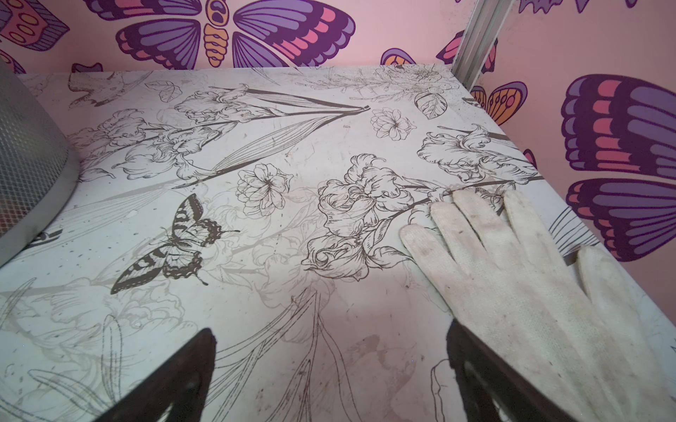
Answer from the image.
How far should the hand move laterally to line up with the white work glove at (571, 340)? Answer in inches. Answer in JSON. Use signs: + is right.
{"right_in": 6.2}
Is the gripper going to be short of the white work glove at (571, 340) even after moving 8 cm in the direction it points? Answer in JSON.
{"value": false}
